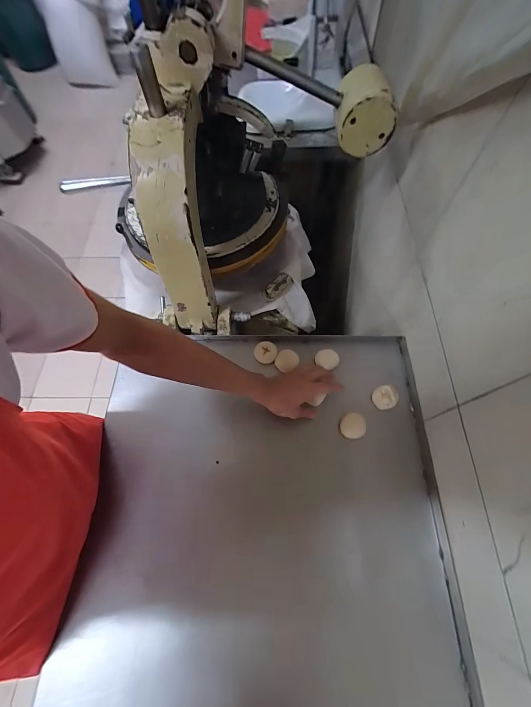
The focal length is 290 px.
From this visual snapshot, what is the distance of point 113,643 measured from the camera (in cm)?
44.8

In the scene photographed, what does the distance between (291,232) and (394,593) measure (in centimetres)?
82.6

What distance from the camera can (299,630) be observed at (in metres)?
0.472

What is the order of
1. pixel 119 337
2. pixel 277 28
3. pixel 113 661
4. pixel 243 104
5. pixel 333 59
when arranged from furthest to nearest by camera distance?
pixel 277 28 > pixel 333 59 > pixel 243 104 > pixel 113 661 > pixel 119 337

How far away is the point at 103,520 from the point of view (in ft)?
1.739

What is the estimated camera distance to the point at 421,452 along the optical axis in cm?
58.3

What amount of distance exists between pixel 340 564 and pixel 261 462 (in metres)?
0.232

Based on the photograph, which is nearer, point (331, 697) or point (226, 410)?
point (331, 697)

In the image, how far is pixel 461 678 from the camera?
41.8cm

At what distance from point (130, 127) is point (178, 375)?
36.5 centimetres

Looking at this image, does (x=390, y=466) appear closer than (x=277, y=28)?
Yes

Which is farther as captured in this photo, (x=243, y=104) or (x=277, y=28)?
(x=277, y=28)

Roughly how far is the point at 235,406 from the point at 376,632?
17.40 inches

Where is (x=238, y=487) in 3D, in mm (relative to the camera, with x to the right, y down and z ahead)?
(-56, 281, 610)

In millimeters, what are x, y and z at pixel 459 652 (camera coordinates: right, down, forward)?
(288, 445, 434)

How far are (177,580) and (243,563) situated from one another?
0.117m

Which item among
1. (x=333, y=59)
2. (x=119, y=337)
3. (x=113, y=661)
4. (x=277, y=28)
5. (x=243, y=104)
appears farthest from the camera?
(x=277, y=28)

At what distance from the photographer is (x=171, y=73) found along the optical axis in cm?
46.0

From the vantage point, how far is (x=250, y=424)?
634 millimetres

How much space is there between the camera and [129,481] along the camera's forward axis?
0.567m

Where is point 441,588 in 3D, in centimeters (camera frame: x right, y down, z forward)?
(29.4, 39.3, 48.9)

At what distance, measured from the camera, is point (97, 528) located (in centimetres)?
52.3

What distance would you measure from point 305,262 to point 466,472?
624 mm
